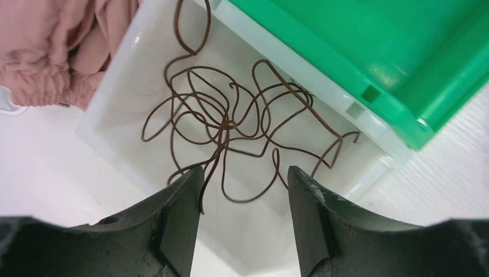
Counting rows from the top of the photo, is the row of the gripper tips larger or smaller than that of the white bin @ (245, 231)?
smaller
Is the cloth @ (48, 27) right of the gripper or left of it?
left
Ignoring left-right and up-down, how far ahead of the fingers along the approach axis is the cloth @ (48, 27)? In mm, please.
79 mm
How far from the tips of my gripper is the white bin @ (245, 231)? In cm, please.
5.2 cm
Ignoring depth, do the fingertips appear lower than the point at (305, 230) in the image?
no
